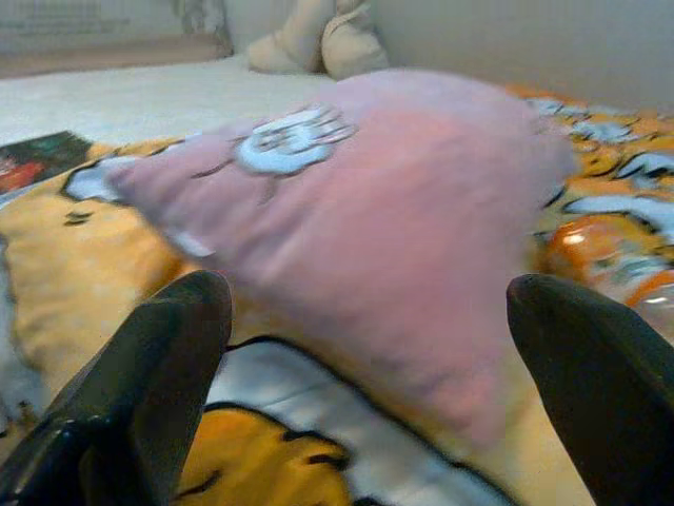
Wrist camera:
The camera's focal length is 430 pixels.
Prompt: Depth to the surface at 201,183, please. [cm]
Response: ~26.3 centimeters

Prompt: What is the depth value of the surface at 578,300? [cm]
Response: ~8.2 centimeters

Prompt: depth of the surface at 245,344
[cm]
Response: ~31.3 centimeters

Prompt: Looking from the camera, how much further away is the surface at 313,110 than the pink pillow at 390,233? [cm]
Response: ~8.0 centimeters

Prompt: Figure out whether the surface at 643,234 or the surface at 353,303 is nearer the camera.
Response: the surface at 353,303

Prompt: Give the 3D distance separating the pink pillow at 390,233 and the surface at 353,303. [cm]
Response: ~4.1 centimeters

